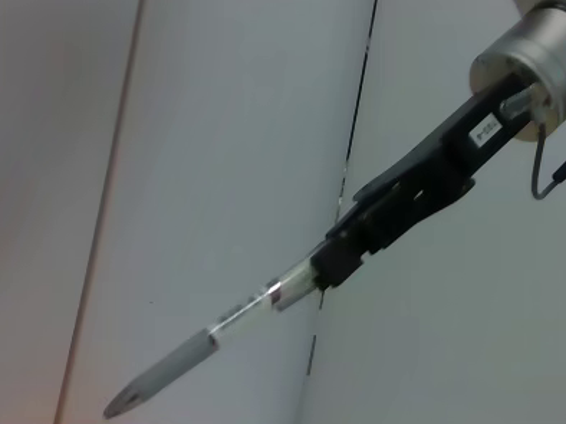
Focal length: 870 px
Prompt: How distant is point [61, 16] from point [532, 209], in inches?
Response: 19.9

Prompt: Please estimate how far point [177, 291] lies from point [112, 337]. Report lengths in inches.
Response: 3.1

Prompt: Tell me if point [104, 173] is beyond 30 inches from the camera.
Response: no

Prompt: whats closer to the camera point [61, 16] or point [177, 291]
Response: point [61, 16]

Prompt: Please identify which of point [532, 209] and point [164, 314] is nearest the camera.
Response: point [164, 314]

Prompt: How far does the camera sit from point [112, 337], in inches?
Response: 24.1

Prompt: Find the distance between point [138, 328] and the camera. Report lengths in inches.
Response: 25.1

